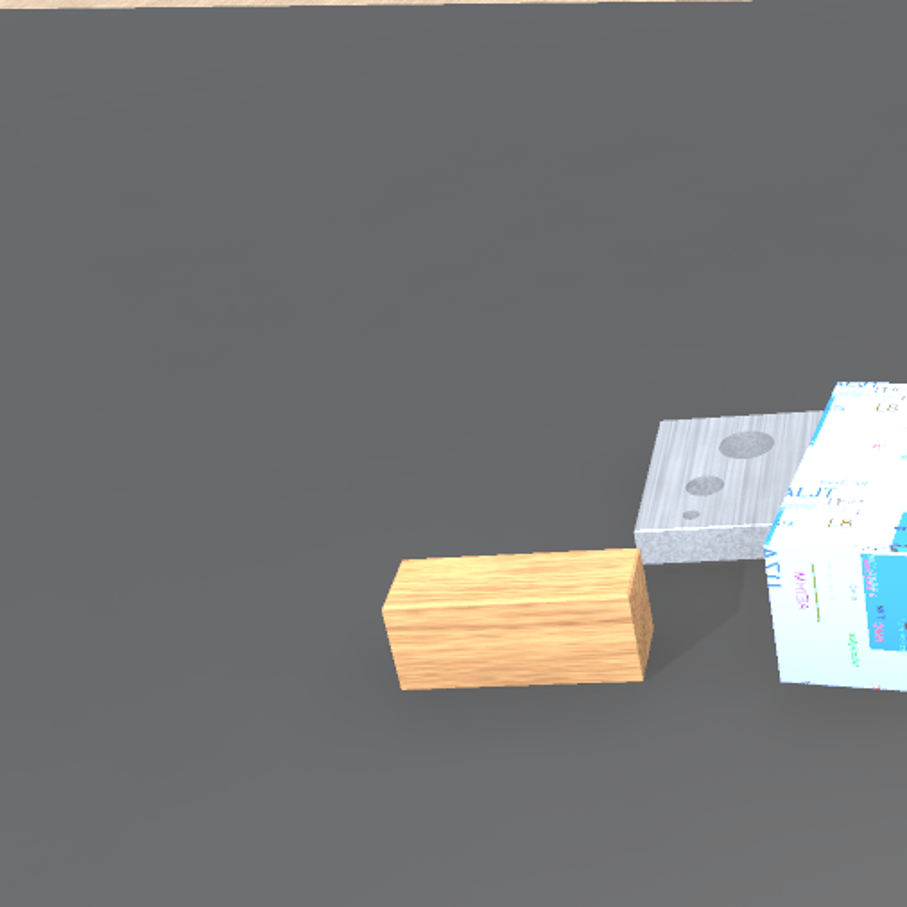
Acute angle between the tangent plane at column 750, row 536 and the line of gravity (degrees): 0
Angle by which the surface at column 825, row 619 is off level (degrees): 90
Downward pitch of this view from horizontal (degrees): 28
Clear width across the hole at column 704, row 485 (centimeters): 1.3
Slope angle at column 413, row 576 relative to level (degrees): 0
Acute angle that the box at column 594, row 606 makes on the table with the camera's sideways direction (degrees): 12
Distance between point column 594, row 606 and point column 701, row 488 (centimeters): 10.0
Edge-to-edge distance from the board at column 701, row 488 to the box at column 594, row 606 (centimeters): 3.8
